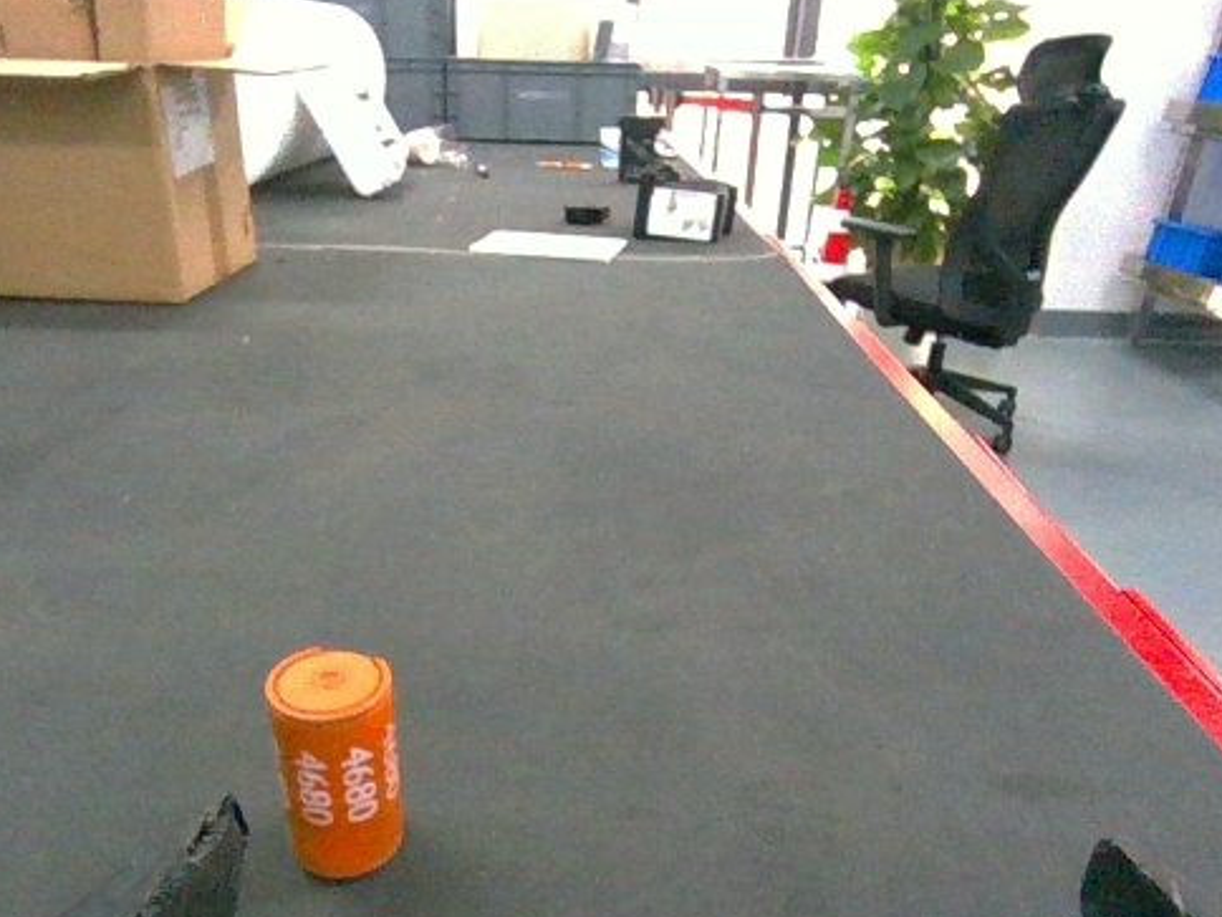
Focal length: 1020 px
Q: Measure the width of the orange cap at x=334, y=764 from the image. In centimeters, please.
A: 4
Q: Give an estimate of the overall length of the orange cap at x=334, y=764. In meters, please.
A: 0.09
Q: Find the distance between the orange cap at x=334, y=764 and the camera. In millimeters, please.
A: 366
